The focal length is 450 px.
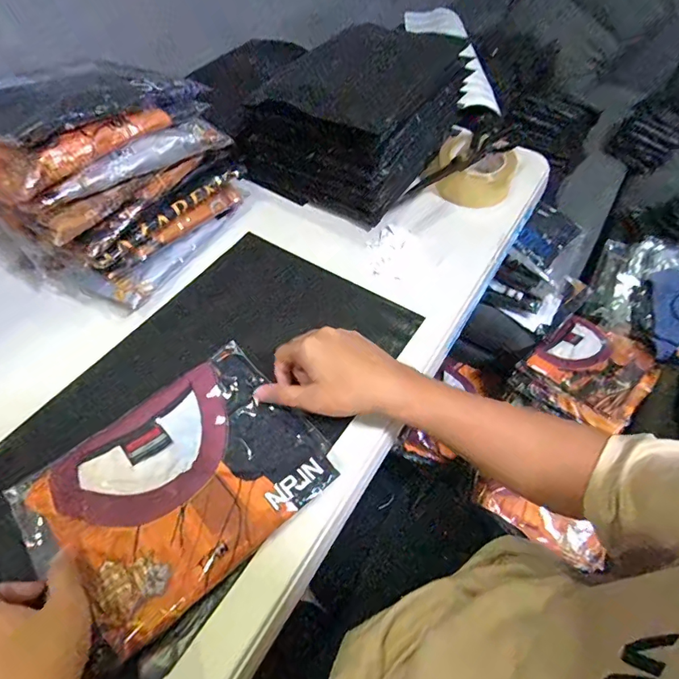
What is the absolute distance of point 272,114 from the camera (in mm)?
609

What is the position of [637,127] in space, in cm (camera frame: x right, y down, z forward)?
(77.0, -54.8, 109.9)

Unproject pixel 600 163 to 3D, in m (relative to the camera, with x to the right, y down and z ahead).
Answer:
(0.768, -0.518, 1.263)

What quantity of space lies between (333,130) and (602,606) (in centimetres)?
56.2

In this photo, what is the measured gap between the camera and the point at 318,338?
1.455ft

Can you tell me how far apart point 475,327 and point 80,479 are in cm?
81.4

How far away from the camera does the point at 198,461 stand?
0.44 m

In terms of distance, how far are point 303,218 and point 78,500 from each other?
1.410ft

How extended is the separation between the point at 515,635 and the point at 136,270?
1.789 feet

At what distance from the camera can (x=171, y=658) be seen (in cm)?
35.7

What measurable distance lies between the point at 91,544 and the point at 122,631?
0.08m

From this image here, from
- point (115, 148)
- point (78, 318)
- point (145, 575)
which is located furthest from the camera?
point (78, 318)

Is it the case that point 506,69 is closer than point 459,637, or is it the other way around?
point 459,637

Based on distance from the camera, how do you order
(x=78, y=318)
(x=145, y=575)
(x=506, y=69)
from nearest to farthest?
1. (x=145, y=575)
2. (x=78, y=318)
3. (x=506, y=69)

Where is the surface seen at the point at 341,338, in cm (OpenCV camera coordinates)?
(0.2, -0.2, 45.0)

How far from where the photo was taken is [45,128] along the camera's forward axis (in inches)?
17.85

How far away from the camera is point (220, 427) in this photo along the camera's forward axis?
457 mm

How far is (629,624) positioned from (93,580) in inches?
16.13

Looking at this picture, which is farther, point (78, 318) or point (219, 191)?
point (219, 191)

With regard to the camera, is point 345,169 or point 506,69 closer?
point 345,169

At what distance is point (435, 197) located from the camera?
644mm

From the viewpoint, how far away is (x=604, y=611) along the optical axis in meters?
0.33

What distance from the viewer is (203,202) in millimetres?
599
